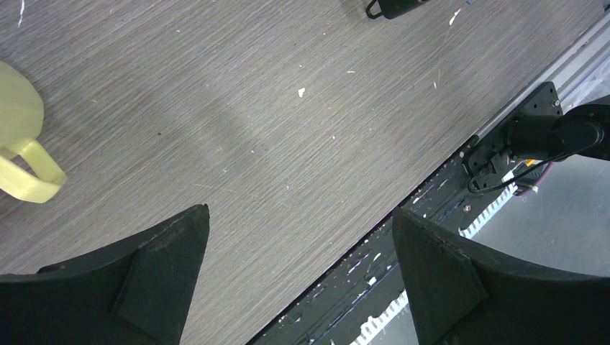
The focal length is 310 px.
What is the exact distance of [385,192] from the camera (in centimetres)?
39.7

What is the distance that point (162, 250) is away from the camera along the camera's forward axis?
0.330 feet

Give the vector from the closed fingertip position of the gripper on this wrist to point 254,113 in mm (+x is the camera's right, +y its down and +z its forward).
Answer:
(-50, -81, 171)

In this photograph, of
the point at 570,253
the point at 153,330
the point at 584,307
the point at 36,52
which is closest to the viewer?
the point at 584,307

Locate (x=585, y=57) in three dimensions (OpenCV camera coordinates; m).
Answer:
(0.455, -0.189, 0.499)

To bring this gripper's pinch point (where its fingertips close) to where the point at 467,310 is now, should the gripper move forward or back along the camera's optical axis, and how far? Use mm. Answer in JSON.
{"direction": "back", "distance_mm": 68}

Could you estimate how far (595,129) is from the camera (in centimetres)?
33.5

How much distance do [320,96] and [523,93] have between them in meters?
0.332

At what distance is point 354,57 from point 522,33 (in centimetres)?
28.2

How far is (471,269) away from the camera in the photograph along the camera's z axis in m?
0.079

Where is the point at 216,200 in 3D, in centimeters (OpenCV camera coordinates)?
(-9.1, 2.7, 32.0)

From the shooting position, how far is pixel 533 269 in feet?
0.239

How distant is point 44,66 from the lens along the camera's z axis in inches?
9.91

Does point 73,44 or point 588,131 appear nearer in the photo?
point 73,44

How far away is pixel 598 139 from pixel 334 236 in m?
0.309

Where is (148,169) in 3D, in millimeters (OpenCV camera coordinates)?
(-147, -4, 292)

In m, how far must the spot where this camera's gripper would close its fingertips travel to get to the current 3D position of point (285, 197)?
0.199

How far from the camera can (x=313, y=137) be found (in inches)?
13.73

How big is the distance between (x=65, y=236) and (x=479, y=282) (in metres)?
0.327

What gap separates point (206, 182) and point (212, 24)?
0.502 ft

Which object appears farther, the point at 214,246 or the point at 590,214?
the point at 590,214

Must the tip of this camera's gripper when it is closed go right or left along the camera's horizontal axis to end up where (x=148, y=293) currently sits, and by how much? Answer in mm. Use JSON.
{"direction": "left", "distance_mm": 44}

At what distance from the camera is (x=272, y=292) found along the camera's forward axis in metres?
0.360

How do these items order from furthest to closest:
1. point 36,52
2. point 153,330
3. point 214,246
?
point 214,246
point 36,52
point 153,330

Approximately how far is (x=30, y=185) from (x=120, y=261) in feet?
0.498

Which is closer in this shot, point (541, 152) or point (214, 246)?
point (214, 246)

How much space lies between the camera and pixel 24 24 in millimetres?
243
